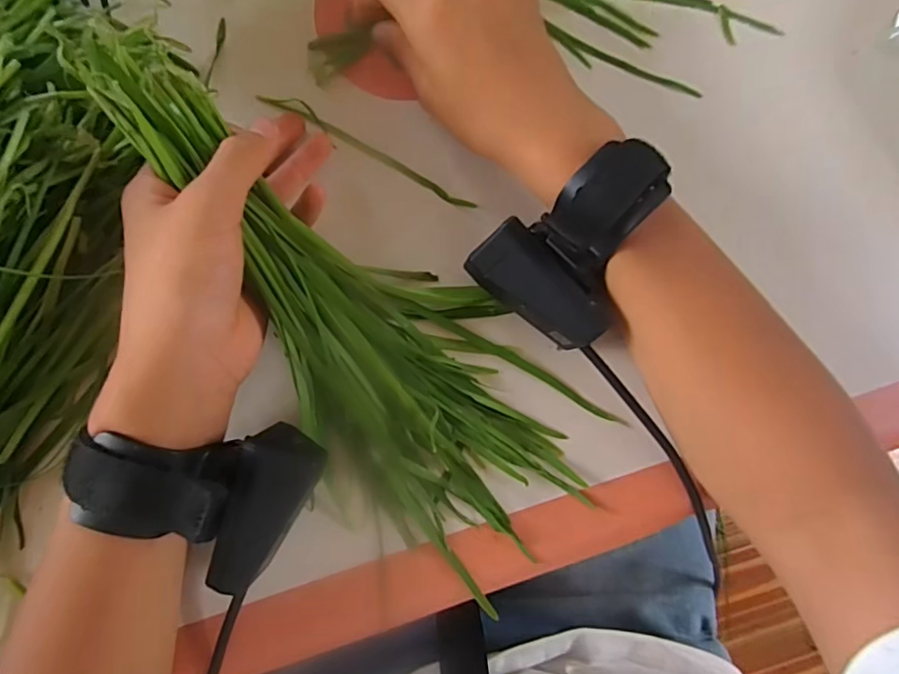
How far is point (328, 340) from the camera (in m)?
0.243
